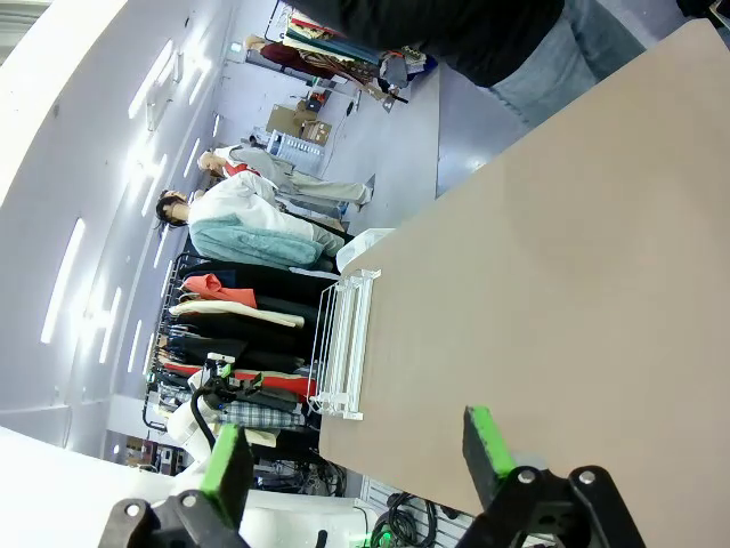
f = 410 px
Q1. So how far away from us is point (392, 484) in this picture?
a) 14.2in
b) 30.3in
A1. b

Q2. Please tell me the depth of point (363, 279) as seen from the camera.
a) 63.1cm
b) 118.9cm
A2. b

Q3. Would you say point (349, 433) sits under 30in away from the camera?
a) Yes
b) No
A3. b

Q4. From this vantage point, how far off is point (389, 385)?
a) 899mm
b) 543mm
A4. a

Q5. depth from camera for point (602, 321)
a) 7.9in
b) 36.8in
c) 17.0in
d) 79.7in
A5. c

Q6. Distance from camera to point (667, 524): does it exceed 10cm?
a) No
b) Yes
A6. b

